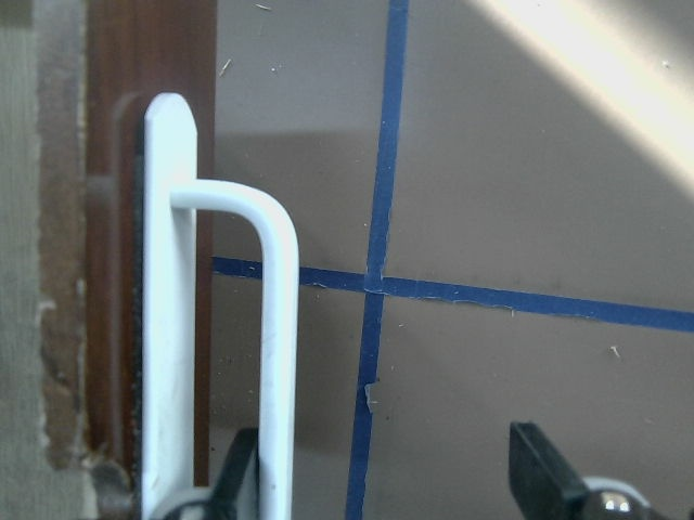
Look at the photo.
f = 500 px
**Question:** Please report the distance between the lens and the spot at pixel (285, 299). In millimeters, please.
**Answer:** The camera is 130 millimeters from the spot at pixel (285, 299).

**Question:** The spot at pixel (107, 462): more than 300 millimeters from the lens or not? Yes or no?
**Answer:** No.

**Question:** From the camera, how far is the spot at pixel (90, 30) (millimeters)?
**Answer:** 106 millimeters.

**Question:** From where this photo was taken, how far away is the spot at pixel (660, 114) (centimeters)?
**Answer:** That's 24 centimeters.

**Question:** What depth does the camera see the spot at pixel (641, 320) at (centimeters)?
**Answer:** It's roughly 25 centimeters from the lens.

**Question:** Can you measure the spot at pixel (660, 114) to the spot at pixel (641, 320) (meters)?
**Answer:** Roughly 0.10 meters in a straight line.

